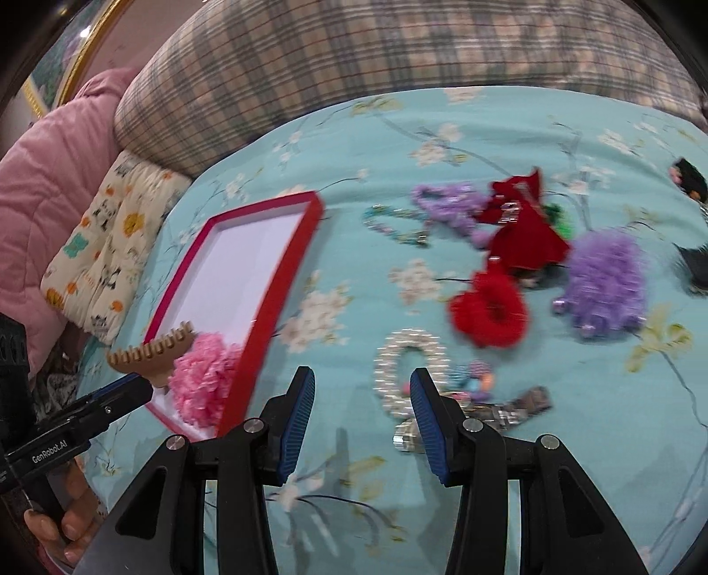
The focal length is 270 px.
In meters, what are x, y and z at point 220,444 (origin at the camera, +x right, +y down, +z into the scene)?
(-0.045, 0.045, 0.071)

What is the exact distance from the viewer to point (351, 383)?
0.192 metres

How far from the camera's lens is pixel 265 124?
416 mm

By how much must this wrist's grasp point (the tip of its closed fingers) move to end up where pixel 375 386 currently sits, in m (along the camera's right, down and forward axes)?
(0.010, 0.021, 0.056)

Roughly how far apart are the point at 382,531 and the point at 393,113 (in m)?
0.447

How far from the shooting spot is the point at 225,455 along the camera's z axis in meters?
0.062

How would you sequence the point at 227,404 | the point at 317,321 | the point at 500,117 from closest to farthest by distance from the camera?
the point at 227,404, the point at 317,321, the point at 500,117

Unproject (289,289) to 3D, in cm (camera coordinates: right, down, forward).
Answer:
(-6.7, -1.3, 25.5)

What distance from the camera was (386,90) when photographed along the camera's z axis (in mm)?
342

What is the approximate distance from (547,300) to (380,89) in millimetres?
400

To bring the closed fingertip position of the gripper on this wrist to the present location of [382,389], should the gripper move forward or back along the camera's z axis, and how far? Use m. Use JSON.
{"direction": "forward", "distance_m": 0.048}

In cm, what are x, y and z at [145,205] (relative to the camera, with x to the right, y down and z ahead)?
(-48.7, -22.5, 44.9)

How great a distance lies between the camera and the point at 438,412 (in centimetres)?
8.5

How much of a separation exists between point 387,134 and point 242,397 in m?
0.345

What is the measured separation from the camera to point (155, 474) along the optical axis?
5.0cm

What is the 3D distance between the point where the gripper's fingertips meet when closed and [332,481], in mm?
85

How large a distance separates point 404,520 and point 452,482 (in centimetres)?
9.6

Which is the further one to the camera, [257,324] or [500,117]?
[500,117]

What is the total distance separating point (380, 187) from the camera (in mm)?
289

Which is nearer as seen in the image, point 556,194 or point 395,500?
point 395,500

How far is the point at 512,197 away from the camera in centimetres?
20.7

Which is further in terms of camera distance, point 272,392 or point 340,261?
point 340,261

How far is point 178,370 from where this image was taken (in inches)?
8.14

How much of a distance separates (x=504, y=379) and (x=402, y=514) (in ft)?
0.352

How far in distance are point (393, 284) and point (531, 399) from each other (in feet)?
0.456

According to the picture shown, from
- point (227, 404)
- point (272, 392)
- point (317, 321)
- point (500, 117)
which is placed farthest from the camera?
point (500, 117)

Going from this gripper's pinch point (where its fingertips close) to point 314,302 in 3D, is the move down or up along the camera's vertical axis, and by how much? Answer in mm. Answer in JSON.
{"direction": "up", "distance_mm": 38}
